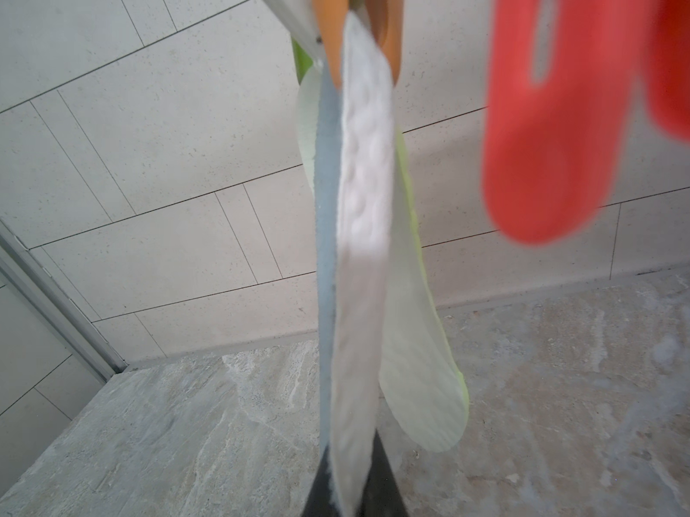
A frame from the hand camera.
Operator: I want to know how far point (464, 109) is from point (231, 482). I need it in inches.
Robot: 14.8 in
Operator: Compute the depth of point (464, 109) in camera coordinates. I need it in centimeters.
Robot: 27.1 cm
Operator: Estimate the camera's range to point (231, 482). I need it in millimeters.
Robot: 245 mm
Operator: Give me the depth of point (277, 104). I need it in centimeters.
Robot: 29.2 cm
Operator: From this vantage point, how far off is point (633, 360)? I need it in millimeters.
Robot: 221 mm
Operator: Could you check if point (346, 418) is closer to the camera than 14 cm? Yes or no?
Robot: Yes
